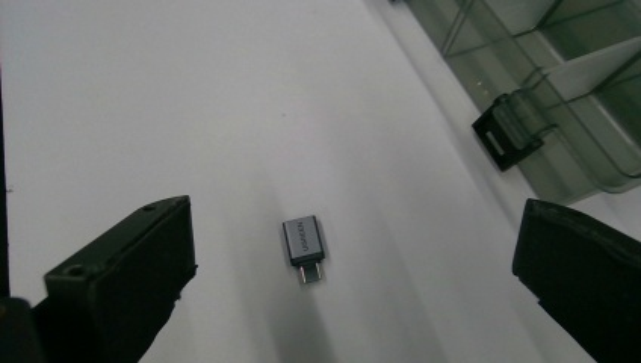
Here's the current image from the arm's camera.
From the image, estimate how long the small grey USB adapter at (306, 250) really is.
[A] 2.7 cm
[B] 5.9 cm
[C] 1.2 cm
A

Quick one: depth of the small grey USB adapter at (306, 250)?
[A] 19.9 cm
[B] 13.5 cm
B

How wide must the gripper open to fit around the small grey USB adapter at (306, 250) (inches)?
0.6 in

